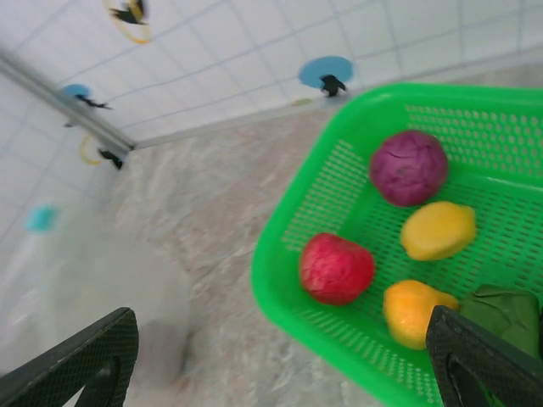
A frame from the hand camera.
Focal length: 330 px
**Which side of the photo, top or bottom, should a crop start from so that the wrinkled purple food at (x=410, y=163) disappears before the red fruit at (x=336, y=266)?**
top

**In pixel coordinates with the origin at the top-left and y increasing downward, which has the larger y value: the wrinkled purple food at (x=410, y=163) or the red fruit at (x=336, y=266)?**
the red fruit

